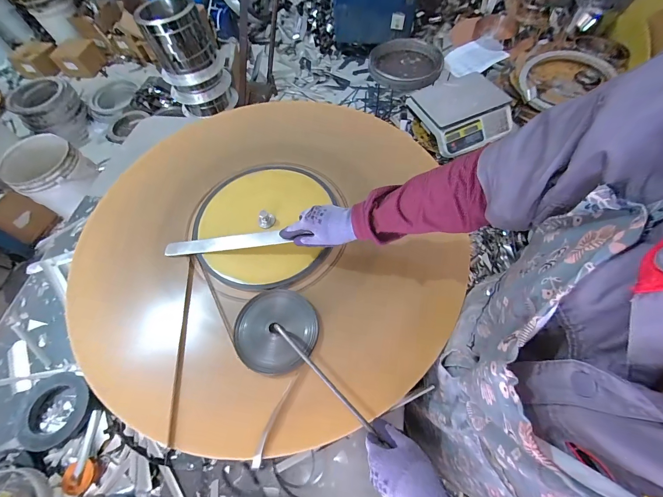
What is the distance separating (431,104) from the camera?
118.5cm

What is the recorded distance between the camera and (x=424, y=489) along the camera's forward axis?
1.018 ft

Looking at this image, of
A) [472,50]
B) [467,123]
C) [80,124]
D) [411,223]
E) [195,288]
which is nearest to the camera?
[411,223]

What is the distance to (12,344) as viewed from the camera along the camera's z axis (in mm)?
609

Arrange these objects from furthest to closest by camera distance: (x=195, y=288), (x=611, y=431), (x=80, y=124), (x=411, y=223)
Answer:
(x=80, y=124)
(x=195, y=288)
(x=411, y=223)
(x=611, y=431)

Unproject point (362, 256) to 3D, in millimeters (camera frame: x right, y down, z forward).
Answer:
(73, 18, 686)

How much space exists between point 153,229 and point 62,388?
355 millimetres

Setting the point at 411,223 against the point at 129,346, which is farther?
the point at 129,346

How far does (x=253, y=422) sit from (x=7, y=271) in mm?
1946

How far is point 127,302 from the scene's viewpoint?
0.640m

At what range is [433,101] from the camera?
46.51 inches

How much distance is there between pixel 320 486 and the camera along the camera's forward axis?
0.454 metres

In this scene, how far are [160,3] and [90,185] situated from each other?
92.7cm

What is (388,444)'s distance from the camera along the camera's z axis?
37.7 centimetres

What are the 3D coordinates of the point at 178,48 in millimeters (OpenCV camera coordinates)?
(-652, -851, 1245)

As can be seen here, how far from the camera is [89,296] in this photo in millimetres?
590

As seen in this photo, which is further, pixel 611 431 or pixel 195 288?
pixel 195 288

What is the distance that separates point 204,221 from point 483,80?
129.6cm

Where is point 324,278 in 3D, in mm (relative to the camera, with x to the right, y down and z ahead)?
(-13, 57, 567)

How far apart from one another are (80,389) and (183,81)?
4.450 ft

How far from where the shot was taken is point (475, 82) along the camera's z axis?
1.225 meters

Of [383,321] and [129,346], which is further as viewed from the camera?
[129,346]

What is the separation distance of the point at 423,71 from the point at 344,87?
83.1 centimetres
